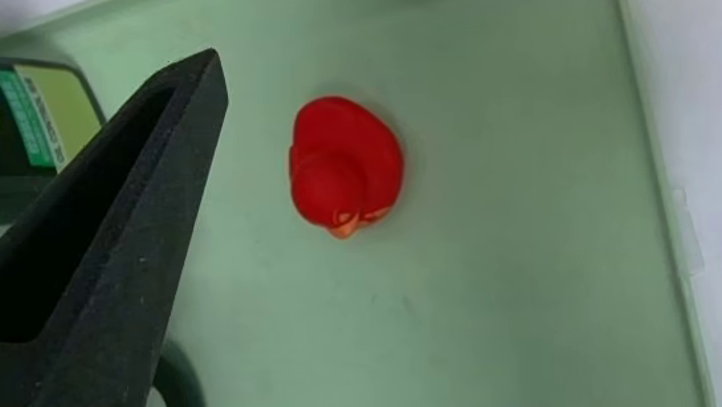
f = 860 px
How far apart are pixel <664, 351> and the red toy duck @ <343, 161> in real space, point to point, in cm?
13.2 cm.

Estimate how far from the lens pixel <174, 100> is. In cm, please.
10.8 cm.

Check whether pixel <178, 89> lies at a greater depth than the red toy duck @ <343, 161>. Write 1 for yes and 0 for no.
0

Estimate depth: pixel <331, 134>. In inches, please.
12.8 in.

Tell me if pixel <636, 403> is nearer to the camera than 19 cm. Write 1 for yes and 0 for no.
0

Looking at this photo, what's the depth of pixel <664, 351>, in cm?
29.6 cm.

